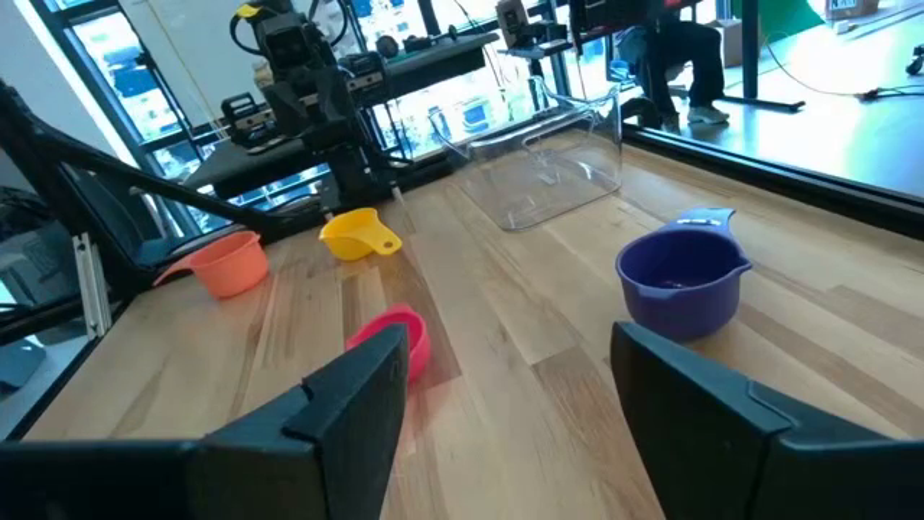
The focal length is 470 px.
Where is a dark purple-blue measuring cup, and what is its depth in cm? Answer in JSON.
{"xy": [682, 266], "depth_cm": 33.4}
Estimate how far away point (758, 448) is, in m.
0.060
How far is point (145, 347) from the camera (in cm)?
52.9
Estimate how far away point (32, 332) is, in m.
0.677
